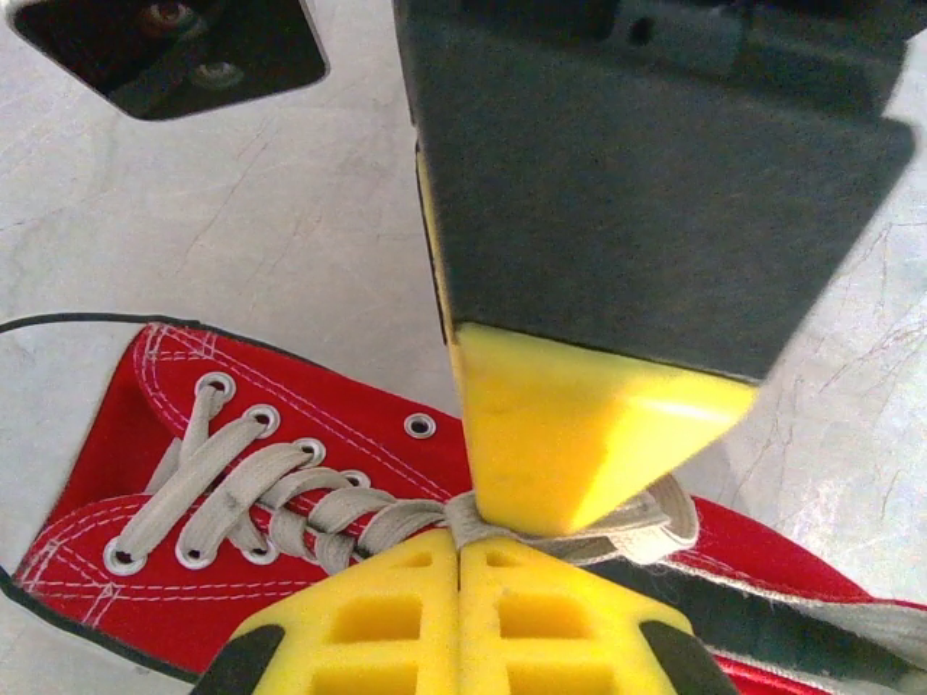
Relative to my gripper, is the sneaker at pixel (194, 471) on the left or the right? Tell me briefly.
Left, as far as I can tell.
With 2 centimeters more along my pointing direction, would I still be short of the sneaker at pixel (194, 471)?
Yep.
